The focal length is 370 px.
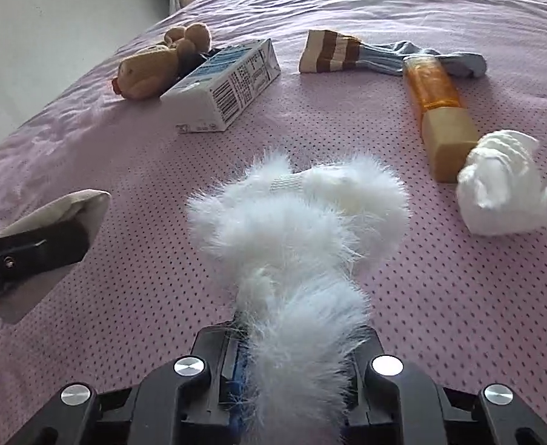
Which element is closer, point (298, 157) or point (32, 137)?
point (298, 157)

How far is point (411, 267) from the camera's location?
0.520ft

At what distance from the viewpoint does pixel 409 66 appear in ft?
0.814

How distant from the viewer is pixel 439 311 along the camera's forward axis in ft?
0.457

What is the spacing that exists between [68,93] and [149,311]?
1.923 feet

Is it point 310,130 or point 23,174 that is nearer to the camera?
point 310,130

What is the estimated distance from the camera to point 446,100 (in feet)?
0.659

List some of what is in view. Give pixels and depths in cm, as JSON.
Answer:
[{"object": "amber bottle", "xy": [438, 100], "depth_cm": 20.2}, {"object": "grey-blue sock", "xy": [464, 65], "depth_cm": 23.8}, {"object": "crumpled white tissue", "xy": [504, 190], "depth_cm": 12.7}, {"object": "white carton", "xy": [223, 88], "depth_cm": 27.3}, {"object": "striped sock", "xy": [337, 51], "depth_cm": 32.4}]

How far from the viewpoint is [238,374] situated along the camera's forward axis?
0.074m

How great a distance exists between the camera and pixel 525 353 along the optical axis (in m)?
0.114

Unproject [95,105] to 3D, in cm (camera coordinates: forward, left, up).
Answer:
(44.3, 24.1, 15.5)

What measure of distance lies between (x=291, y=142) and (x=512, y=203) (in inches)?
6.11

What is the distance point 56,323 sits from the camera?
0.186 m

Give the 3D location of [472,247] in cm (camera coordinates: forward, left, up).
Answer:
(15.7, -9.3, -1.2)

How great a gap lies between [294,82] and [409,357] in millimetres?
261

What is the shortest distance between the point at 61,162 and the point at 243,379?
36.3 cm

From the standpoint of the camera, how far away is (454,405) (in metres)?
0.067

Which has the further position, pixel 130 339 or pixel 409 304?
pixel 130 339
